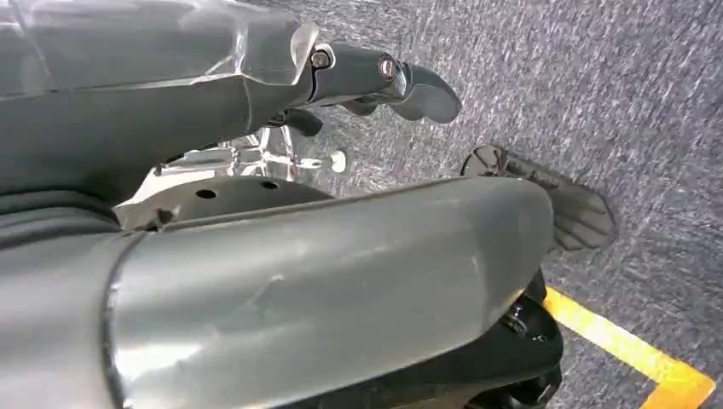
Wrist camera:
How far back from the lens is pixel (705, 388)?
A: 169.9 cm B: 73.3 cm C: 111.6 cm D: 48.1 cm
D

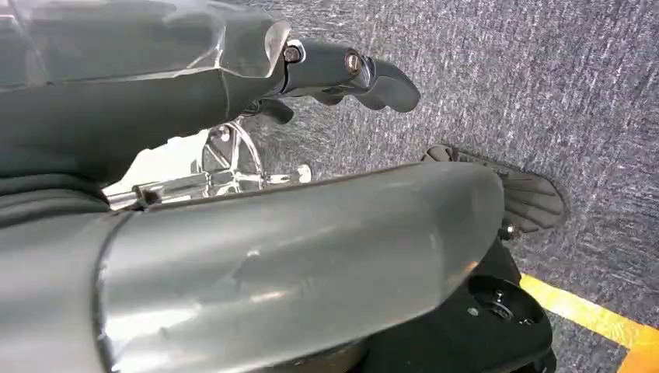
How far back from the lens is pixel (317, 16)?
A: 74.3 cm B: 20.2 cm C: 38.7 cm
A

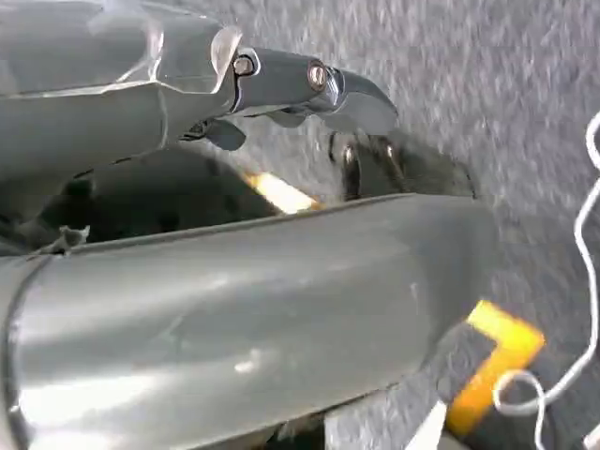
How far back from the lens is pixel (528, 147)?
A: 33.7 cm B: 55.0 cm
B

